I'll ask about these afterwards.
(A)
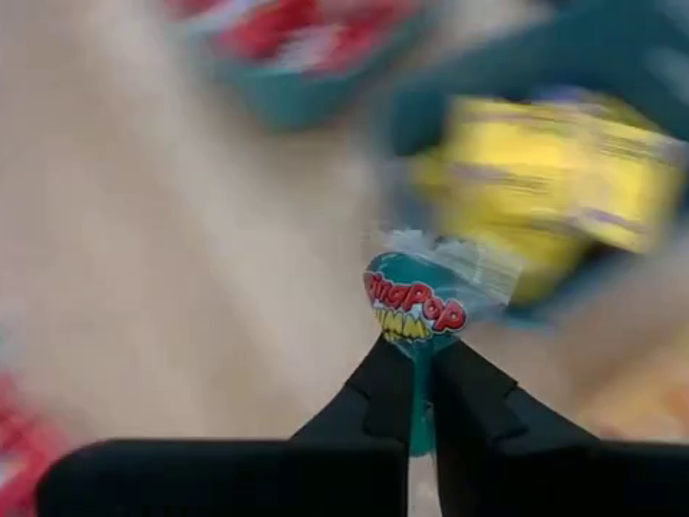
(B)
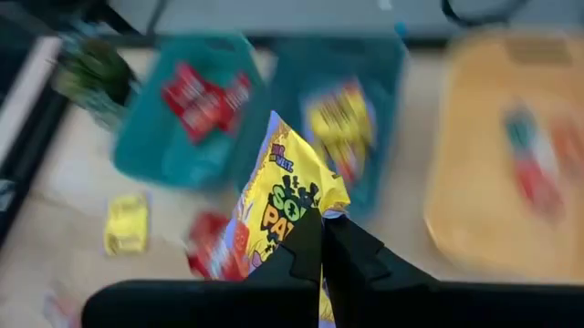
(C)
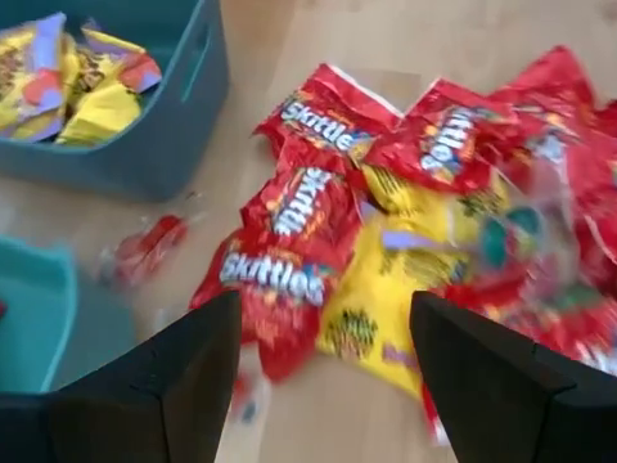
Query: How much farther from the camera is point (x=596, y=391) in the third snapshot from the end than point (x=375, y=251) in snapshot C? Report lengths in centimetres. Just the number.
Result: 5.0
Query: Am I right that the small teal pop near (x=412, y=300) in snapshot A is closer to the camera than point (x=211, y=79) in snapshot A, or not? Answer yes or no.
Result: yes
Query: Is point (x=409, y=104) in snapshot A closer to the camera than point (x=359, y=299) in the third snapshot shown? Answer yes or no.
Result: no
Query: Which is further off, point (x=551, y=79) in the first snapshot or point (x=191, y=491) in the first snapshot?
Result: point (x=551, y=79) in the first snapshot
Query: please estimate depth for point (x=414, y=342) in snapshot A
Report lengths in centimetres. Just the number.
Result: 9.1
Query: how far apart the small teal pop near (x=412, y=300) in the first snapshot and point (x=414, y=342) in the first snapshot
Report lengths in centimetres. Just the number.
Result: 0.9
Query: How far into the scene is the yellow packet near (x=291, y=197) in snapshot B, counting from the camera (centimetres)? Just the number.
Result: 12.7
